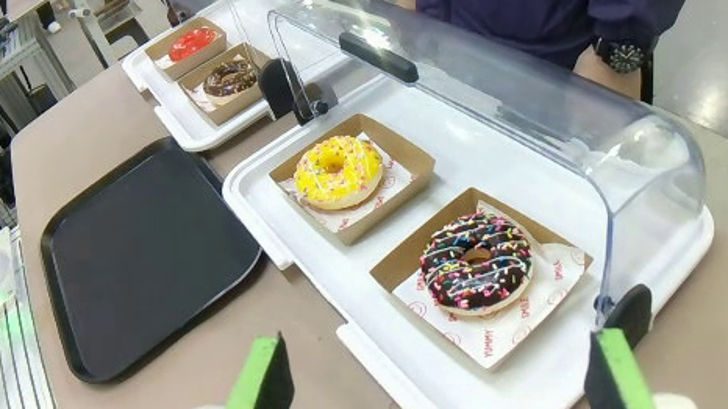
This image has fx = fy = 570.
Question: I want a half-size crop that includes the part of the black tray at (146, 252). Which half do I discard, right or left?
(1) left (2) right
Answer: 2

Question: If I add a logo on one half, which half makes it overlap the part of the black tray at (146, 252), left or right?
(1) right (2) left
Answer: 2

